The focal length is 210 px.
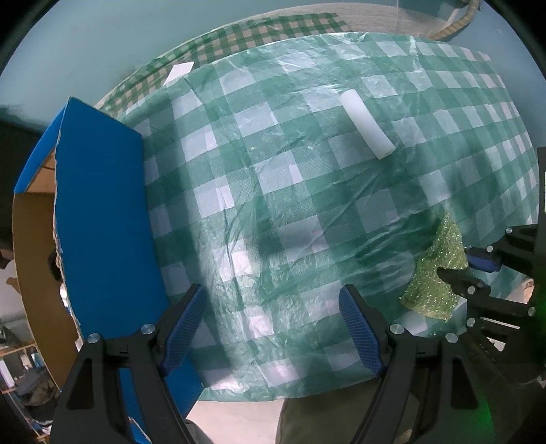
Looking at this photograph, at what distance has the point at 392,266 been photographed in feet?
0.52

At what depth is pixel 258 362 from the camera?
0.17 meters

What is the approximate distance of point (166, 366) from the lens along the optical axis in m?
0.06

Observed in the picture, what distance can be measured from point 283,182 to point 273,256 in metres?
0.06

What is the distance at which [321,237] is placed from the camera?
0.553ft

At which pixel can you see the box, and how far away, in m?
(102, 219), 0.124 m

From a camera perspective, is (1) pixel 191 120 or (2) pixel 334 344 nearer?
(2) pixel 334 344

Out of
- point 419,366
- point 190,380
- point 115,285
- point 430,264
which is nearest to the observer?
point 419,366

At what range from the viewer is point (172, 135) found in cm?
18.8

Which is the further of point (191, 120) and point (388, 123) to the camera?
point (191, 120)

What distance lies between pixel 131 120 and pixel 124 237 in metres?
0.16

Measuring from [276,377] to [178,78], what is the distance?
0.35 metres

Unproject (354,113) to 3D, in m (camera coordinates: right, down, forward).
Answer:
(0.074, -0.104, 0.155)

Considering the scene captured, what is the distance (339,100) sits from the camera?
6.55 inches

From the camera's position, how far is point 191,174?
185 mm

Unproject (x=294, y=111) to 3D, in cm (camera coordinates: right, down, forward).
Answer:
(2.1, -11.0, 17.2)

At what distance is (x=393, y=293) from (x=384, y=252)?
0.04m

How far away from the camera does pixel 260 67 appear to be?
176mm
